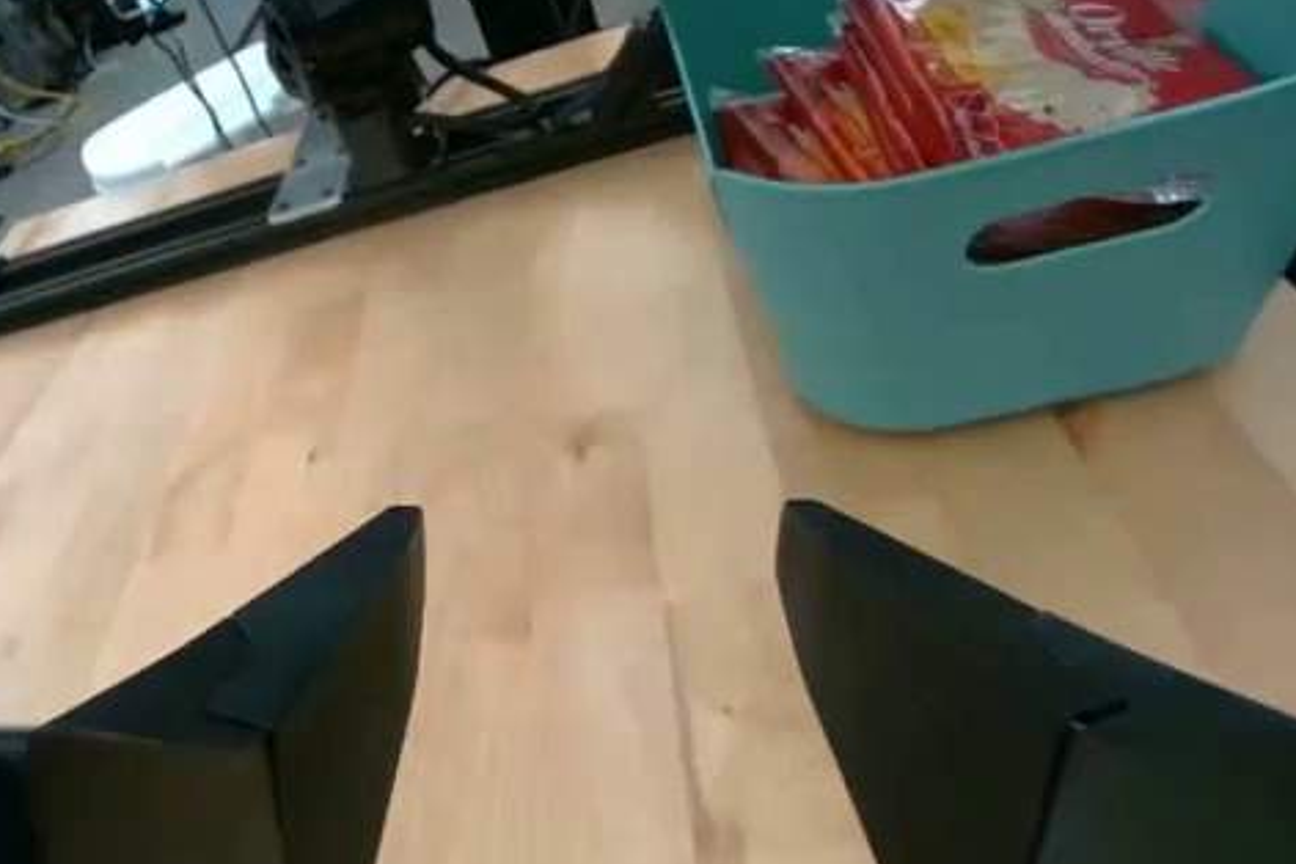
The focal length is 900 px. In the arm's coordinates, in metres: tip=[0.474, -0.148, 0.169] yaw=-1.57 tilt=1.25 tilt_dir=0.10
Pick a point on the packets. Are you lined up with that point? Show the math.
Packets: pixel (956, 61)
Going straight down, the gripper lands: below the image
Gap right in the image ~ 0.124 m
Gap up in the image ~ 0.226 m
Image right, in the arm's axes = (cos(yaw), sin(yaw)) = (cos(-1.57), sin(-1.57)) = (0.001, -1.000)
Image up, in the arm's axes = (-sin(yaw), cos(yaw)) = (1.000, 0.001)
Move = gap right * image right + gap up * image up = 0.124 * (0.001, -1.000) + 0.226 * (1.000, 0.001) = (0.226, -0.124) m
Goal = tip + move = (0.474, -0.148) + (0.226, -0.124) = (0.700, -0.272) m
Length of the move = sqrt(0.226**2 + (-0.124)**2) = 0.258 m
Lined up (within 0.02 m)? 0.258 >= 0.02, so no
